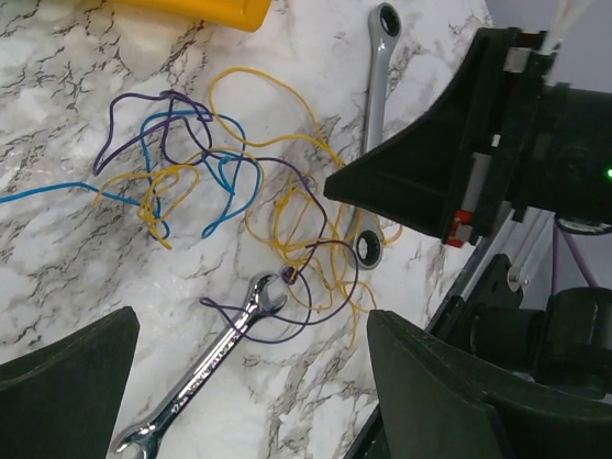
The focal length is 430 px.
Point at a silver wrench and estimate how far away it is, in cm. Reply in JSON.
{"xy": [146, 435], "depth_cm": 24.6}
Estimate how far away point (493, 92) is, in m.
0.191
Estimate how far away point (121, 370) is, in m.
0.128
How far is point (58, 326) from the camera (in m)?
0.223
